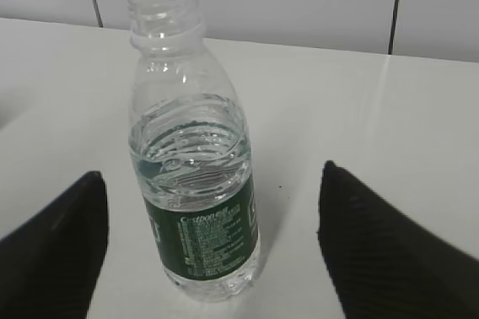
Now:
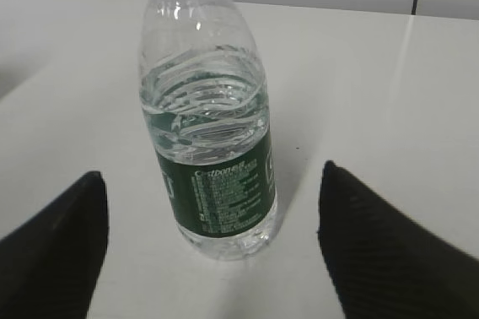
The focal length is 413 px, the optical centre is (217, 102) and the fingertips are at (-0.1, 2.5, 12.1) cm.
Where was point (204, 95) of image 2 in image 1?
[191, 142]
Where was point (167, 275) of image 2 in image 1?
[153, 318]
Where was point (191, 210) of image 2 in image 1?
[176, 253]
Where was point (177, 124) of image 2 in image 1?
[164, 172]
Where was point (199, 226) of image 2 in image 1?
[184, 269]
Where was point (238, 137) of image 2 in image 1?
[222, 183]
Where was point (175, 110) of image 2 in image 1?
[162, 159]
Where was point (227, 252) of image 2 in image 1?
[212, 294]
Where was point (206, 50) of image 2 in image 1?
[192, 100]
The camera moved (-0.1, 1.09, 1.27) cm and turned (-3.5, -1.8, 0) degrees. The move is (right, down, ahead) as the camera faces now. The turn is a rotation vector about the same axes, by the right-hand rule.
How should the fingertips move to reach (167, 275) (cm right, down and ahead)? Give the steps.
Same point in image 1: (153, 318)
Lens distortion: small, but the shift is too small to rely on once the turn is undone
Depth by eye ≈ 23.4 cm
Right of the camera = (x − centre x) × depth ÷ focal length = (167 − 217) × 23.4 ÷ 413 = -2.8 cm
Down from the camera = (y − centre y) × depth ÷ focal length = (275 − 102) × 23.4 ÷ 413 = 9.8 cm
Offset = (right, down, depth) − fingertips = (-2.8, 9.8, 23.4) − (-0.1, 2.5, 12.1) = (-2.7, 7.3, 11.3) cm
If I closed now, would that point be between the fingertips? no
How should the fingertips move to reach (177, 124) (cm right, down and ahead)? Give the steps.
Same point in image 1: (164, 172)
Lens distortion: small
Without the rotation = (164, 172) rotated by (3.5, 1.8, 0) degrees = (178, 146)
Shift in y = 146 − 124 = 22 px
Pixels from centre = 146 − 102 = 44 px
Depth = (focal length × move down − pixels from centre × move ahead) ÷ shift = (413 × 1.09 − 44 × 1.27) ÷ 22 = (450.17 − 55.88) ÷ 22 = 394.29 ÷ 22 = 17.9 cm
Right of the camera = (x − centre x) × depth ÷ focal length = (177 − 217) × 17.9 ÷ 413 = -1.7 cm
Down from the camera = (y − centre y) × depth ÷ focal length = (124 − 102) × 17.9 ÷ 413 = 1.0 cm
Offset = (right, down, depth) − fingertips = (-1.7, 1.0, 17.9) − (-0.1, 2.5, 12.1) = (-1.6, -1.5, 5.8) cm
If I closed now, would that point be between the fingertips? no
